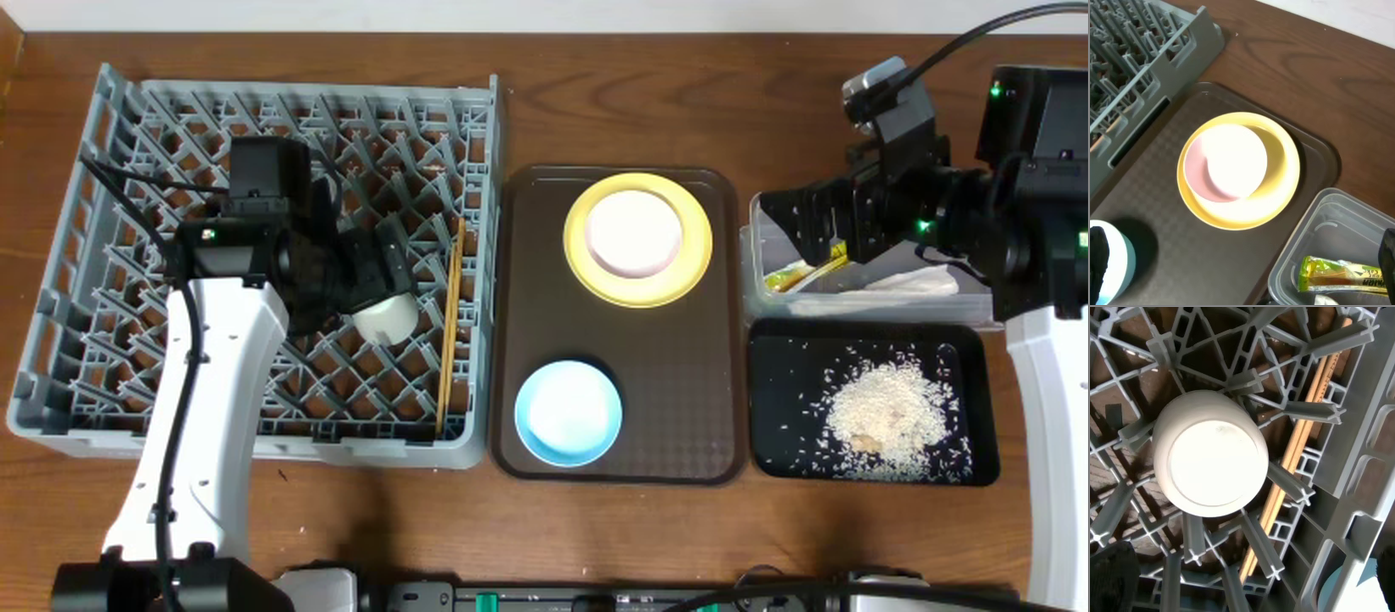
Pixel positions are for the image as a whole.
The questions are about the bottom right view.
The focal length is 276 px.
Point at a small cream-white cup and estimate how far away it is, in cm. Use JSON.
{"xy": [1210, 452], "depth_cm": 13.2}
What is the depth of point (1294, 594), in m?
0.233
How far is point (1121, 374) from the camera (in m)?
0.210
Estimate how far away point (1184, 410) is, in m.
0.133
